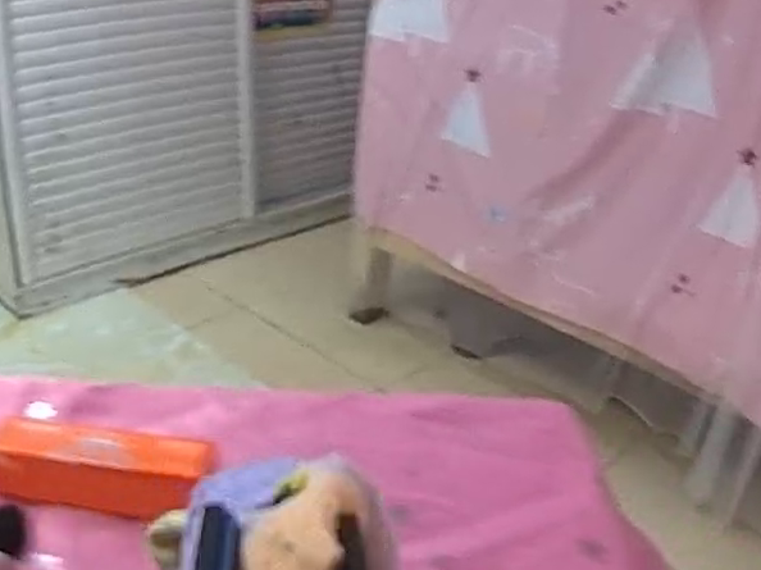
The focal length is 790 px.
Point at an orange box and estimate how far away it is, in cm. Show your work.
Location: (98, 461)
Opposite edges: (91, 512), (104, 426)
Size in pixels = √((104 - 91)² + (512 - 426)²) = 87 px
Physical size ≈ 3.4 cm
Depth = focal length × physical size / size in pixels = 790 × 3.4 / 87 = 30.9 cm
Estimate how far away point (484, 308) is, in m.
1.853
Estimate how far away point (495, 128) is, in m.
1.520
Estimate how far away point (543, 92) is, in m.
1.421
